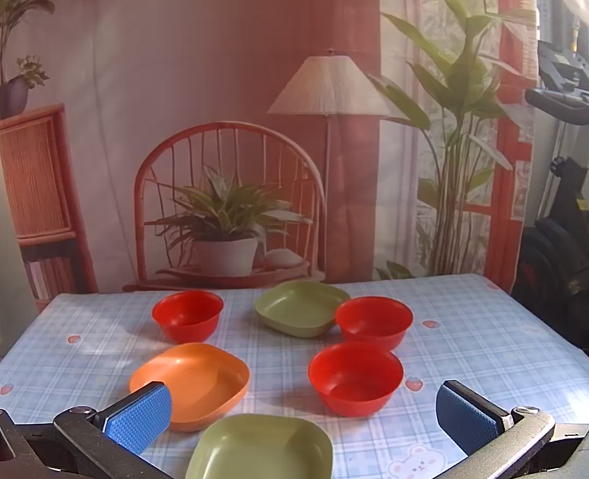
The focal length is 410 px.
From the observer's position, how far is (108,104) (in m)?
0.760

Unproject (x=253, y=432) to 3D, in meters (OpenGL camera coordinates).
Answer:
(-0.049, -0.219, -0.428)

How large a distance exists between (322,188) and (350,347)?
420 millimetres

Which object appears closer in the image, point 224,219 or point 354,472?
point 354,472

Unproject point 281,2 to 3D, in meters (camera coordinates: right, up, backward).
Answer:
(-0.029, 0.472, -0.714)

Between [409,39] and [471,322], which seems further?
[409,39]

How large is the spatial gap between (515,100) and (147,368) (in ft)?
3.013

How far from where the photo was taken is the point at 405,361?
569mm

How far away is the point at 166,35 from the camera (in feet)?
2.368

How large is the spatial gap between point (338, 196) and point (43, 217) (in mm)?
677

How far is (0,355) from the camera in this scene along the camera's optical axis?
4.503ft

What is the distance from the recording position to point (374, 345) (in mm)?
524

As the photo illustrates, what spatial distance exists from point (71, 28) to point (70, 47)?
0.044m

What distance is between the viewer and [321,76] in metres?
0.775

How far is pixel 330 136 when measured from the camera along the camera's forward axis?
2.697ft

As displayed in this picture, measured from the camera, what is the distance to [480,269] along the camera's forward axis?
3.097 ft

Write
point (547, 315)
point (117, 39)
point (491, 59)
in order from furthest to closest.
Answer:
1. point (547, 315)
2. point (491, 59)
3. point (117, 39)

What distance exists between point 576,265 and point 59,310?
1.178m

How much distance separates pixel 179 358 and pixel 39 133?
1.987ft

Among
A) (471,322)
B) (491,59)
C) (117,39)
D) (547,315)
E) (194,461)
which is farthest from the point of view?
(547,315)

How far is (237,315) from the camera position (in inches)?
27.99

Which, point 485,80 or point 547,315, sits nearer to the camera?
point 485,80

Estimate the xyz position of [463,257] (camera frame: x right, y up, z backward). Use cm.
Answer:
(40.9, -3.6, -93.5)
